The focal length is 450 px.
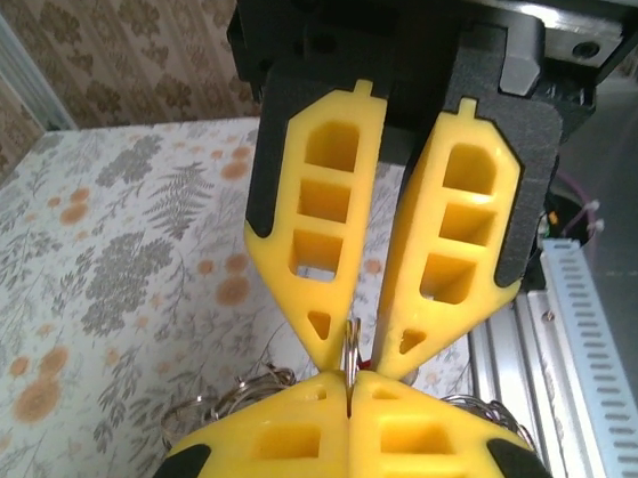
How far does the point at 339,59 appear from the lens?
9.7 centimetres

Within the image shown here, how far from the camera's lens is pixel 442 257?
0.094 m

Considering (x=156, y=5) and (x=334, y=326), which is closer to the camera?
(x=334, y=326)

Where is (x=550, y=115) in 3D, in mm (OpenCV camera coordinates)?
(50, -26, 92)

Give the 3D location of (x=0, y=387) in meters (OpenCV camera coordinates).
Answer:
(-0.335, 0.156, 0.483)

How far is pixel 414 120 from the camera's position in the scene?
0.432 feet

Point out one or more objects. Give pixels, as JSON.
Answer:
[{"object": "thin metal keyring", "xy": [353, 338]}]

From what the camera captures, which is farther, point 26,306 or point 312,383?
point 26,306

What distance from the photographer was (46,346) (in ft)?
1.666

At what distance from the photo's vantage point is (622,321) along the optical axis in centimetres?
41.3

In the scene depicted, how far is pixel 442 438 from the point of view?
2.74 inches

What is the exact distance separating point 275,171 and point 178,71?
30.20 inches

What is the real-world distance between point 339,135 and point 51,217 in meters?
0.684

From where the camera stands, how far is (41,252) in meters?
0.611

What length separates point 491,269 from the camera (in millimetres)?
93

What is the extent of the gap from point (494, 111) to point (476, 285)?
37mm

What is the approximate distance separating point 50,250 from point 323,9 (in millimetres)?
630

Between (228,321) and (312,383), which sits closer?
(312,383)
